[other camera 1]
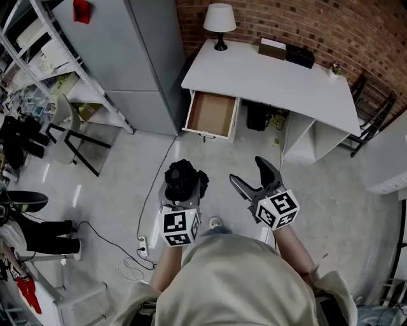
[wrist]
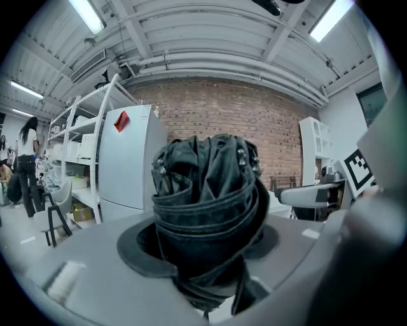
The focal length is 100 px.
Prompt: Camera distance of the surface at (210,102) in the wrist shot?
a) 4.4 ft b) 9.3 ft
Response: a) 4.4 ft

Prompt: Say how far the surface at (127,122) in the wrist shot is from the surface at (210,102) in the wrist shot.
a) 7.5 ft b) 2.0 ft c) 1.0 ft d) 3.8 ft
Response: d) 3.8 ft

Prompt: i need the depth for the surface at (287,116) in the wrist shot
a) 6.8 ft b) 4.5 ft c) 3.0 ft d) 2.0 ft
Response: b) 4.5 ft

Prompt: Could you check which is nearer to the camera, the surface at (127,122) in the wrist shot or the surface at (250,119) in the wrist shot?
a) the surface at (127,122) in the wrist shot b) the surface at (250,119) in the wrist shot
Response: a) the surface at (127,122) in the wrist shot

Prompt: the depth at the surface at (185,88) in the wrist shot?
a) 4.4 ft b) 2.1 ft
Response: a) 4.4 ft

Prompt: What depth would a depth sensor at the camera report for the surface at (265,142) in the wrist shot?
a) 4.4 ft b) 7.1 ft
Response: a) 4.4 ft

